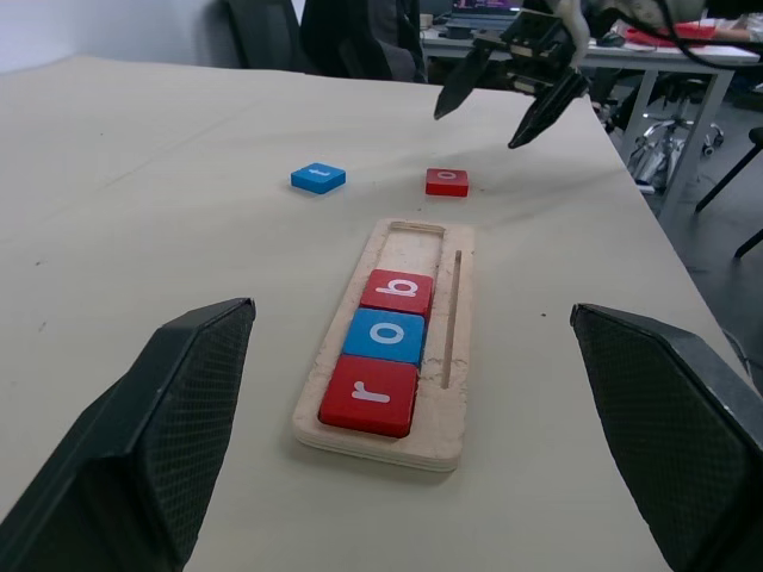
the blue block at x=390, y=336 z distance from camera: 8.1 inches.
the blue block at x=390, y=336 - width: 1.3 inches.
